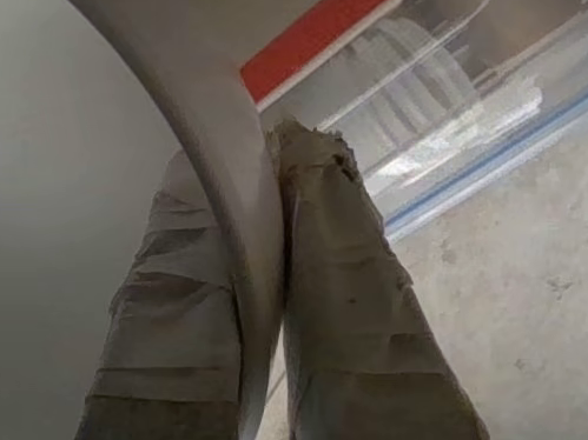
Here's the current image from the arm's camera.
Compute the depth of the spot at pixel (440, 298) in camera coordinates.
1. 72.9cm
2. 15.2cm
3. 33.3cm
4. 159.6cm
1. 72.9cm
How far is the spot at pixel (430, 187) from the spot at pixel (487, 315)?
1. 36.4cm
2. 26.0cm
1. 36.4cm
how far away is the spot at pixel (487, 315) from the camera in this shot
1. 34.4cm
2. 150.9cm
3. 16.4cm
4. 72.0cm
4. 72.0cm
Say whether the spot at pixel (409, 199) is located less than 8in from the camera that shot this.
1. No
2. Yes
1. No
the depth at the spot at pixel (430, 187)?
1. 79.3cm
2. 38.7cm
2. 38.7cm
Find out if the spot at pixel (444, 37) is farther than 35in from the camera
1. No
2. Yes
1. No
